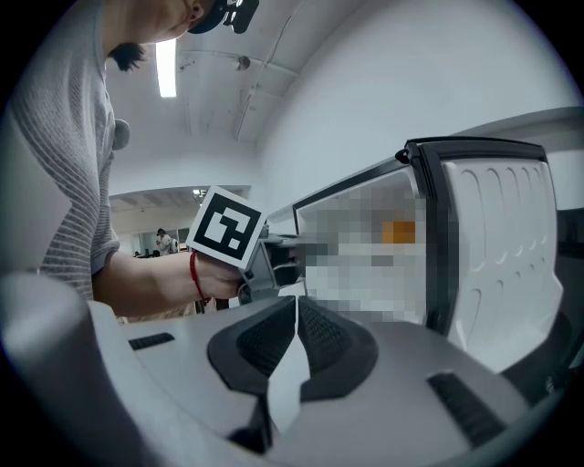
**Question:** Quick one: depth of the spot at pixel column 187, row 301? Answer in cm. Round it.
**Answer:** Approx. 13 cm

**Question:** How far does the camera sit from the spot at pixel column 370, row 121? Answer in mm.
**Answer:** Approx. 762 mm

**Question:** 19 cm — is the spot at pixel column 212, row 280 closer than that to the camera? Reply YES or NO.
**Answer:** YES

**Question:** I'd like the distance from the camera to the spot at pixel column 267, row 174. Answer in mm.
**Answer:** Approx. 2280 mm

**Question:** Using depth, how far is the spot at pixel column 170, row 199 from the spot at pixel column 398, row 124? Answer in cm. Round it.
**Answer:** Approx. 603 cm

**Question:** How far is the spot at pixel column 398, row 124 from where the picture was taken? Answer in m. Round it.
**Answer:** Approx. 0.61 m

